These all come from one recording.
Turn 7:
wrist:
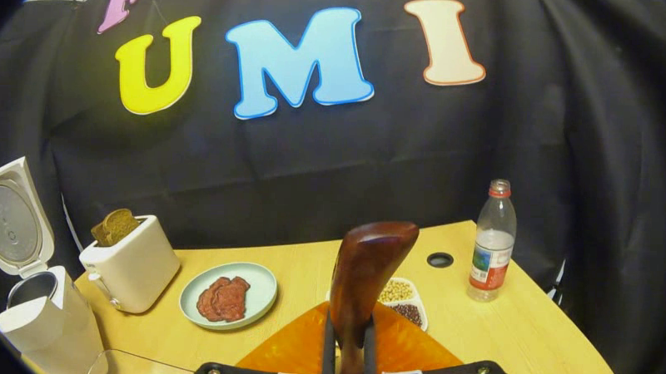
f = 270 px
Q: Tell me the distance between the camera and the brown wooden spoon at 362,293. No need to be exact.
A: Roughly 0.10 metres
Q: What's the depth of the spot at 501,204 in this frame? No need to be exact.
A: Roughly 0.31 metres
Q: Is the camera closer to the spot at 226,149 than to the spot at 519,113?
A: Nope
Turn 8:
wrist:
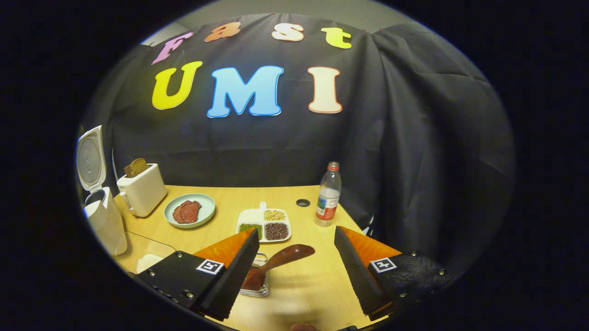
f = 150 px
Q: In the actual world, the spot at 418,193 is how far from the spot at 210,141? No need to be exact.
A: Roughly 1.01 metres
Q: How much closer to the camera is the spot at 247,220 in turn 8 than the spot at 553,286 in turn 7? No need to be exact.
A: 0.12 metres
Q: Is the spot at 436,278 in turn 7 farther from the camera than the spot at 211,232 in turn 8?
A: Yep
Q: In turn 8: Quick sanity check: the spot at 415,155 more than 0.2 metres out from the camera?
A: Yep
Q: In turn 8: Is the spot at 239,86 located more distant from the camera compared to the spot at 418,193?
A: Yep
